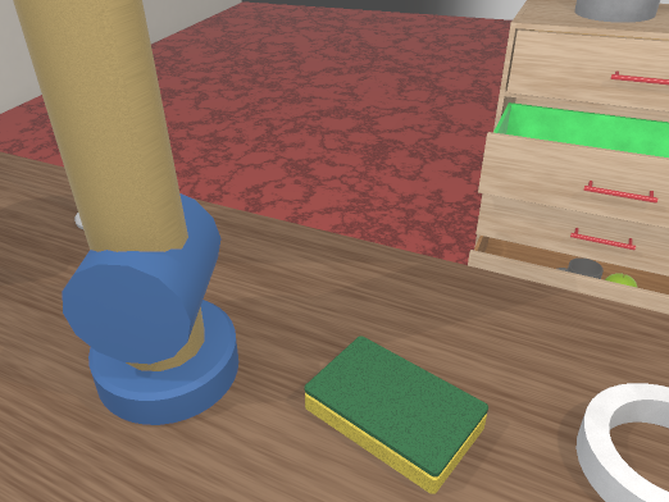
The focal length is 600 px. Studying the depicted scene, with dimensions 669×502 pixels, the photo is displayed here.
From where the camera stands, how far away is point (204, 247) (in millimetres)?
432

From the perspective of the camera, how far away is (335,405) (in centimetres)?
43.4

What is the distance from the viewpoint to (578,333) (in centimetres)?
53.6

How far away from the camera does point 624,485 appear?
39.2 cm

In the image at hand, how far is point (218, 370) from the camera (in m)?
0.449

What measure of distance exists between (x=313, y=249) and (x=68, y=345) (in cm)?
26.1

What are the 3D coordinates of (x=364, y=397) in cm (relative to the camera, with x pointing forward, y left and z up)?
(44.1, -2.1, -10.6)

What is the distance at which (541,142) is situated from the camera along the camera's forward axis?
4.198ft

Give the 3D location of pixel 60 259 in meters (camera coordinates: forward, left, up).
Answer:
(0.616, 0.295, -0.009)

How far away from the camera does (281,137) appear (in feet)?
9.213

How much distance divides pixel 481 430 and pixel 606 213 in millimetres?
1001

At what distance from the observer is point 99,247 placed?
0.381 m

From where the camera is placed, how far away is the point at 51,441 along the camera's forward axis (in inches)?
16.98

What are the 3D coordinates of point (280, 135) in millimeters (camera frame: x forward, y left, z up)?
(2832, 263, 557)

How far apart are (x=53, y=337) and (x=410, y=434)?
326mm
